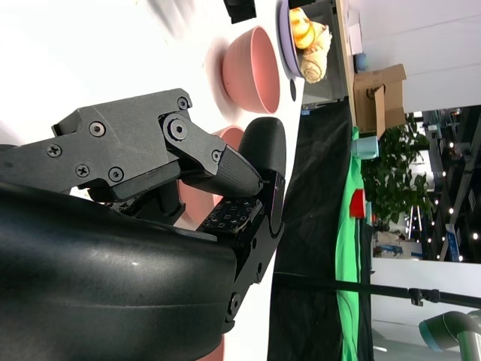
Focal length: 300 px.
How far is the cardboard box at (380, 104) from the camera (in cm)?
167.3
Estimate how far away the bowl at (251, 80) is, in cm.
37.4
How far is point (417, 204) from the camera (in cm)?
287.2
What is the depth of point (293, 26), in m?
0.63
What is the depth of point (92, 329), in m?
0.06
